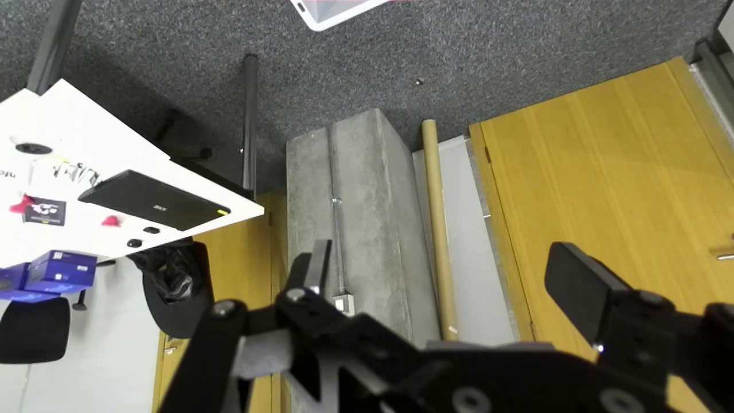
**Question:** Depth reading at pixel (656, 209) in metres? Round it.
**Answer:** 1.8

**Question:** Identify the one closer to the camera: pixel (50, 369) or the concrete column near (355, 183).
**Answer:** concrete column near (355, 183)

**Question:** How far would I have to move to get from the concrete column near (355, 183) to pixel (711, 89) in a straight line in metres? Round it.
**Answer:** 1.8

